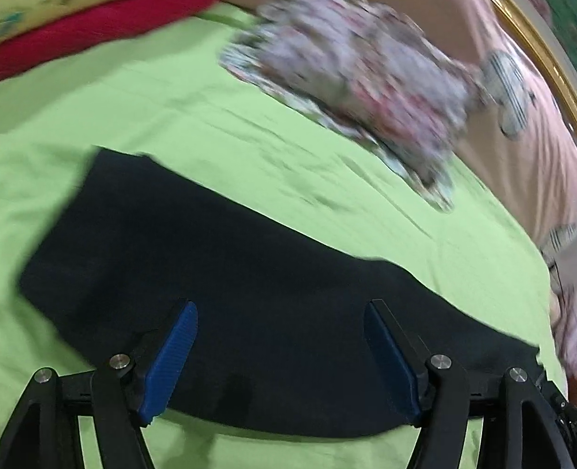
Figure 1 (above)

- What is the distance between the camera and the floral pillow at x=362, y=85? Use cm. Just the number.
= 37.2
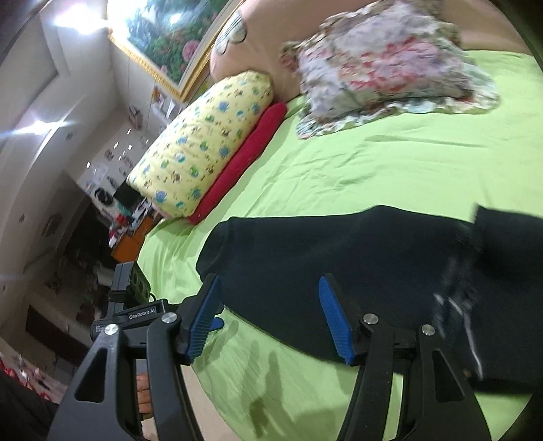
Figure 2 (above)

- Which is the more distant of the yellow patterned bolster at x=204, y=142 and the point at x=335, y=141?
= yellow patterned bolster at x=204, y=142
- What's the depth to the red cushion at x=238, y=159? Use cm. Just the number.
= 54.9
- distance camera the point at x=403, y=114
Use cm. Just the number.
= 25.9
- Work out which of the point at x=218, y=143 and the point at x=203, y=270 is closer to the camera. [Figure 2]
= point at x=203, y=270
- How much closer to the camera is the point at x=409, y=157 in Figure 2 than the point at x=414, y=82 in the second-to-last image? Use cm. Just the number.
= 15.1
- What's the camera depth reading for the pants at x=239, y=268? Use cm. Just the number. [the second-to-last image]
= 18.5
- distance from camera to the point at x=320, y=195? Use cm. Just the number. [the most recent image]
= 30.5
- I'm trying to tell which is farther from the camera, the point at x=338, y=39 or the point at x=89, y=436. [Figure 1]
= point at x=338, y=39
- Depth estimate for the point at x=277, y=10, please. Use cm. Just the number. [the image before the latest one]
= 38.1
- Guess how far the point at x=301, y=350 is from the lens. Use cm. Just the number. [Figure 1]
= 18.4
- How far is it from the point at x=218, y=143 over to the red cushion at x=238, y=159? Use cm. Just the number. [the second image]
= 7.1
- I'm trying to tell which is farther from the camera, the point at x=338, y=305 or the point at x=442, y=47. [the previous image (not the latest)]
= point at x=442, y=47
